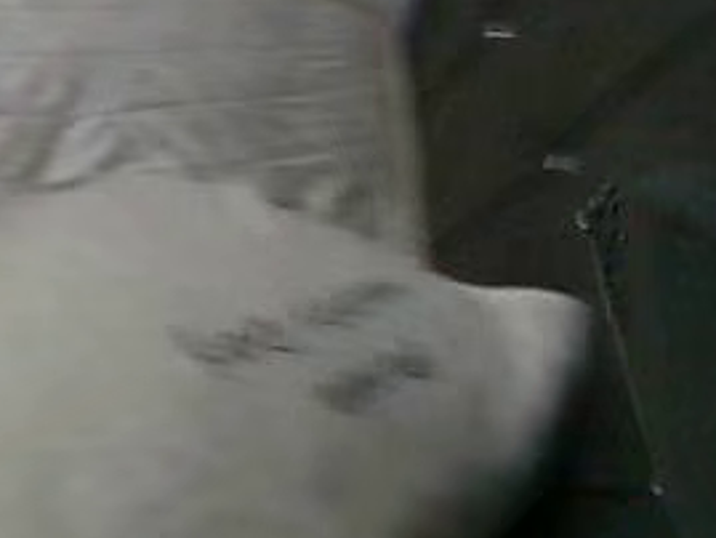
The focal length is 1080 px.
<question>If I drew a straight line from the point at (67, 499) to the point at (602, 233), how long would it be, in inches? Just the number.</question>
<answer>11.7</answer>
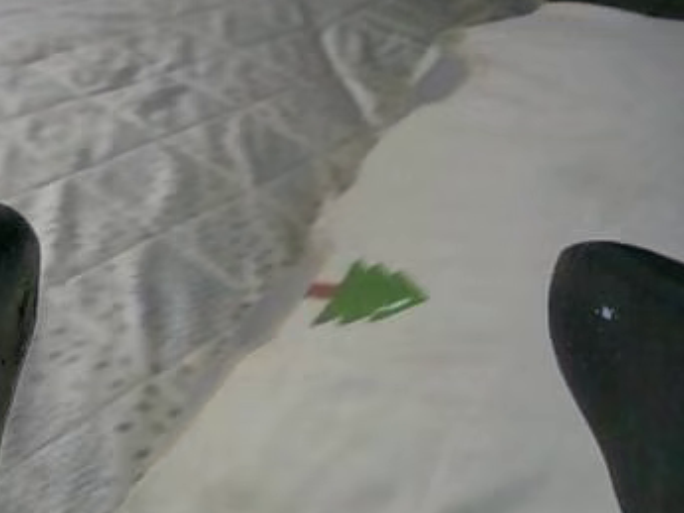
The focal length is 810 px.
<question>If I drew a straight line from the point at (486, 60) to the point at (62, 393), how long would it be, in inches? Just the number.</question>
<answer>13.2</answer>
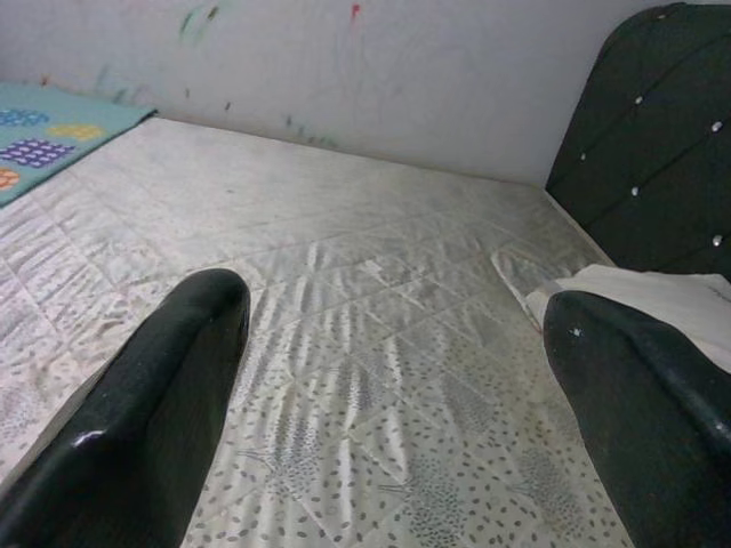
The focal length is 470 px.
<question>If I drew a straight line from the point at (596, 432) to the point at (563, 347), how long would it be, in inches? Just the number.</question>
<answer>0.7</answer>
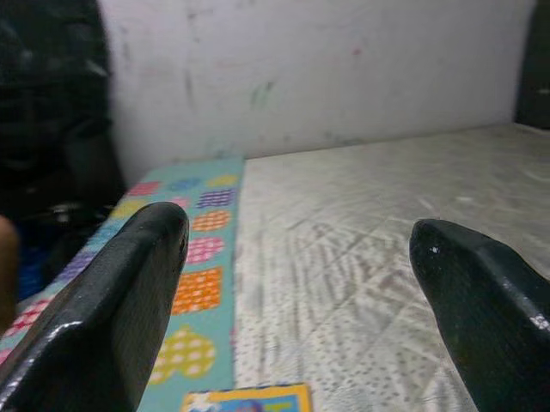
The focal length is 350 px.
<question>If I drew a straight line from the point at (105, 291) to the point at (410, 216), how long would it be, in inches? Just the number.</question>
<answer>36.4</answer>
